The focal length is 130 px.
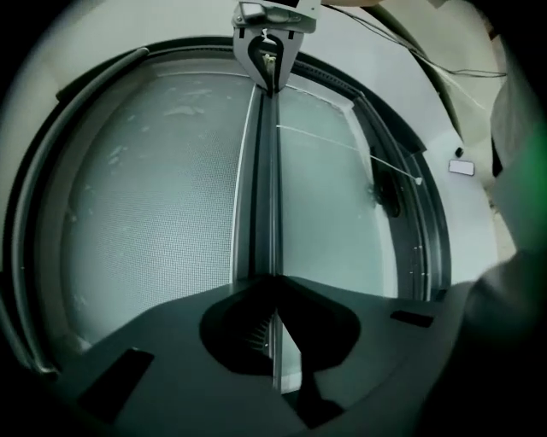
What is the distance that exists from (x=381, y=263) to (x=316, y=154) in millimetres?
280

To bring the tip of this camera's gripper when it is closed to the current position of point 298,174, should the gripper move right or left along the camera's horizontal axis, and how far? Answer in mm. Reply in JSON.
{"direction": "right", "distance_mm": 36}

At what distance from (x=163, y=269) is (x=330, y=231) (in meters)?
0.255

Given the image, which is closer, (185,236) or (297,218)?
(185,236)

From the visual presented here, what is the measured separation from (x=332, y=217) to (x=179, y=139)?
0.304 metres

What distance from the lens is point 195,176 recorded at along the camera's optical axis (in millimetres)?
170

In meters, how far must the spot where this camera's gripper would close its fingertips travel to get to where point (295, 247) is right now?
0.079

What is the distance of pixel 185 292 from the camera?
0.433 ft

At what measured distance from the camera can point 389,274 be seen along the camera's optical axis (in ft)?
0.728

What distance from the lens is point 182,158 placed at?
0.170 m

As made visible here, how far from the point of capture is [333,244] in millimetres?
205

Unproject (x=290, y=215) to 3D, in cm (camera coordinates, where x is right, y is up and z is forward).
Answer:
(2.5, 0.2, 19.5)

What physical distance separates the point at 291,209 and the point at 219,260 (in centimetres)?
12.6

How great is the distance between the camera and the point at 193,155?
176 millimetres

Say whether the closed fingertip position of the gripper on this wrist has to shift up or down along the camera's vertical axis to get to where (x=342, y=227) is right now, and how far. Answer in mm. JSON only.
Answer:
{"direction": "up", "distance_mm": 34}

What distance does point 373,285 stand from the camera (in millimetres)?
209

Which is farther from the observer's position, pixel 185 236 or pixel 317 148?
pixel 317 148

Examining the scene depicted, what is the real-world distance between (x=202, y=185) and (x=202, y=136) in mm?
99

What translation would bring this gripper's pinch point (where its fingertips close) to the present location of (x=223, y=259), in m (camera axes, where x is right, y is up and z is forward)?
(-0.073, -0.002, 0.046)

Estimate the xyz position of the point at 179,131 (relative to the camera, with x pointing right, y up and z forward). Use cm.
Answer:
(-17.2, 15.8, 17.9)

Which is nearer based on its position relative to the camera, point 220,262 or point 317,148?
point 220,262

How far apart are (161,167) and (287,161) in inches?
8.38

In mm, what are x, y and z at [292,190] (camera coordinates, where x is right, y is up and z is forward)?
(31, 43, 207)

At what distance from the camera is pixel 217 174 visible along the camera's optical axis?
180 millimetres

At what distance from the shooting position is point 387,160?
0.258m

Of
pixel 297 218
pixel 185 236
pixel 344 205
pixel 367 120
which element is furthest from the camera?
pixel 367 120

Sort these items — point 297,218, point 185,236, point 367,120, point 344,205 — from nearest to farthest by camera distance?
point 185,236 → point 297,218 → point 344,205 → point 367,120
